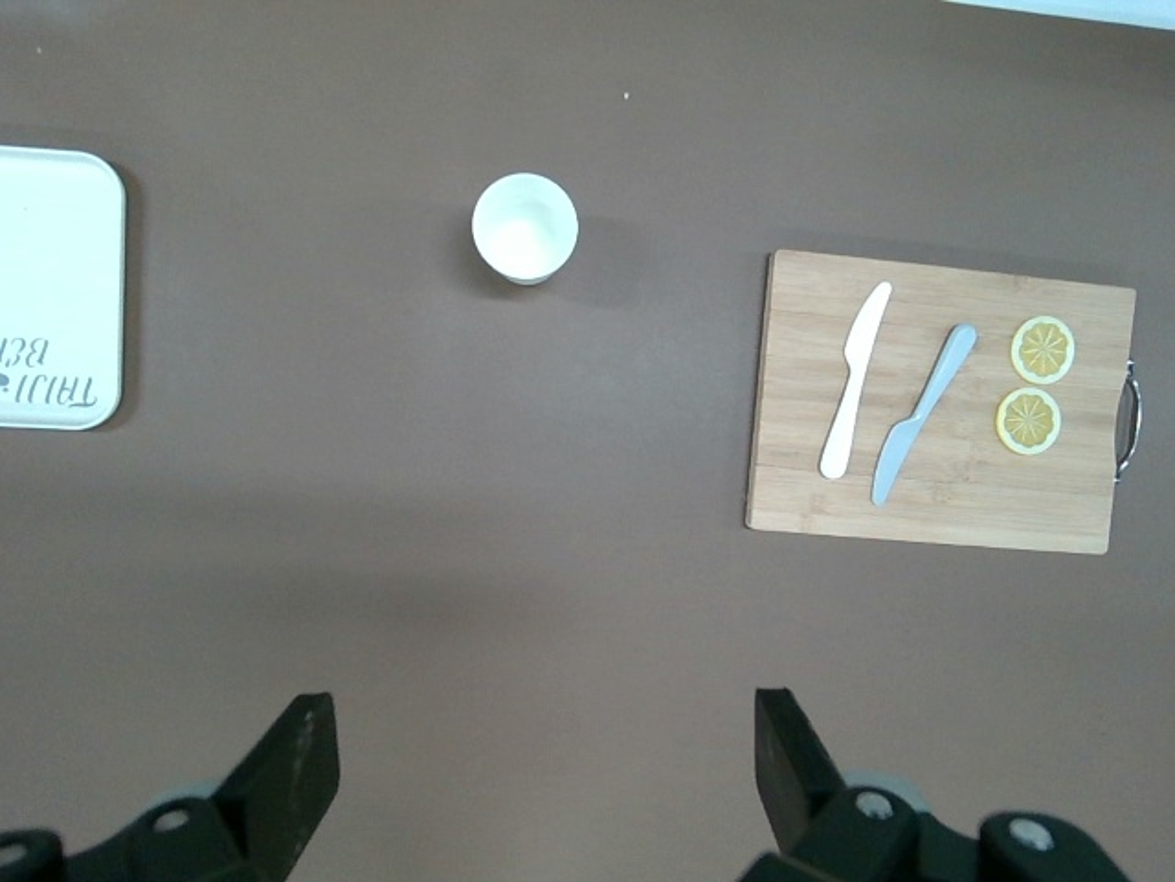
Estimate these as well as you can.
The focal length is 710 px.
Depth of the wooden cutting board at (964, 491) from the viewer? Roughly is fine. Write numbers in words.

Sixty-two centimetres

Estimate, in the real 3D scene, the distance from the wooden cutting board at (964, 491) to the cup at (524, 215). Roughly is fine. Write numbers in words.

Forty-four centimetres

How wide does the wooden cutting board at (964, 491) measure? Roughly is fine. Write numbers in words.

Thirty-two centimetres

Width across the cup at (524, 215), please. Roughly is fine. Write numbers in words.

Eight centimetres

